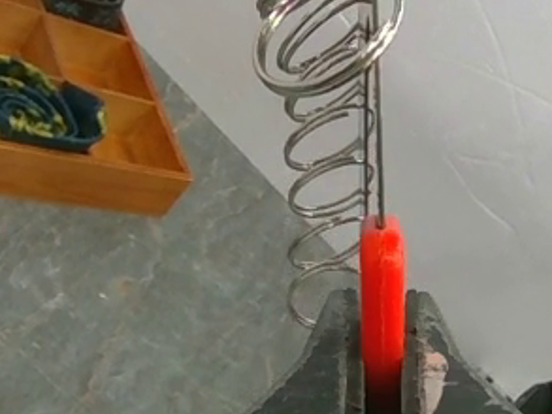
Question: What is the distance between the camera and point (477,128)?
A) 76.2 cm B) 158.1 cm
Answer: A)

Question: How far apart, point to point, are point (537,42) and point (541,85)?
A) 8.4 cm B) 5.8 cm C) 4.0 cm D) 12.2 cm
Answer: C)

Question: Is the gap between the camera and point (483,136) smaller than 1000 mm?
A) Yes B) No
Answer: A)

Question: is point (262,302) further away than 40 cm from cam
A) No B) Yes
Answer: B)

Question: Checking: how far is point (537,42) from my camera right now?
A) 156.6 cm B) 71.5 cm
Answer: B)

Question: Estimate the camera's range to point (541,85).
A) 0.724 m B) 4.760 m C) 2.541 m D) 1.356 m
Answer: A)

